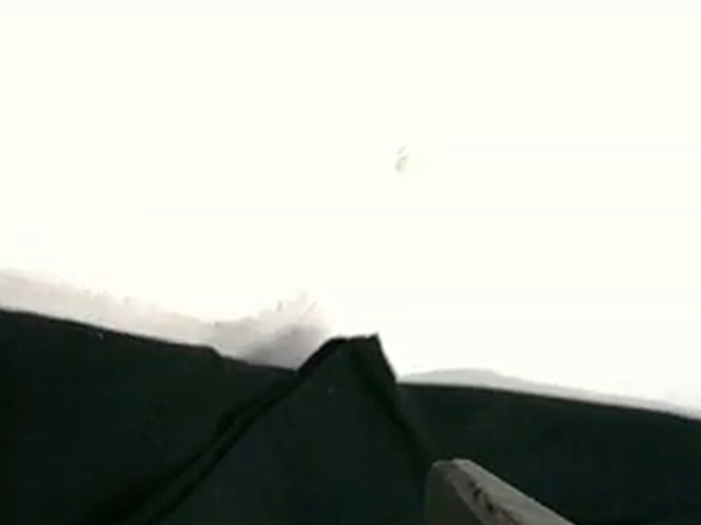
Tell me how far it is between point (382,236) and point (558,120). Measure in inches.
4.2 inches

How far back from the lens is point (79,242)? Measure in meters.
0.259 meters

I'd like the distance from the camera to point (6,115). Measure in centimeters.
24.1 centimeters

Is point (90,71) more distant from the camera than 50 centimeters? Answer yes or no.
no

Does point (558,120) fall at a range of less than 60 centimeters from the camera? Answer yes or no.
yes

